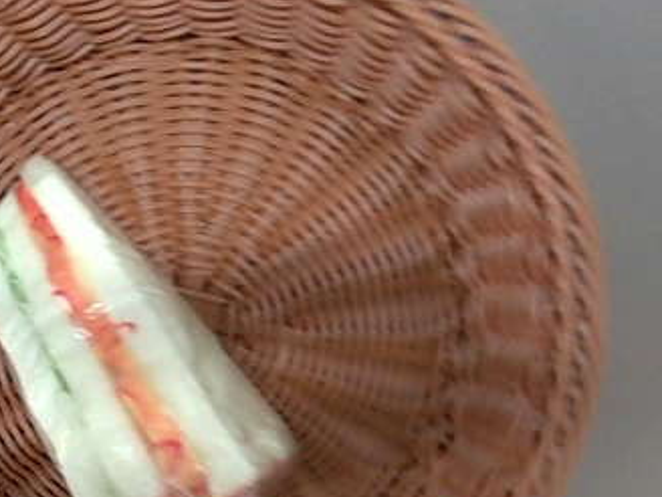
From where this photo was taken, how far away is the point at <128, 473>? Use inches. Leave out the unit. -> 8.0
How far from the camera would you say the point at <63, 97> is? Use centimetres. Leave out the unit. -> 29.2
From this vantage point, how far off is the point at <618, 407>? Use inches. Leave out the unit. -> 13.8
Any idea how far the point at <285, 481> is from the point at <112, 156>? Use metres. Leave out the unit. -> 0.148
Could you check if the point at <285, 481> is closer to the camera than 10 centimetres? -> no
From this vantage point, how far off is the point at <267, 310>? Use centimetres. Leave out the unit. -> 31.0
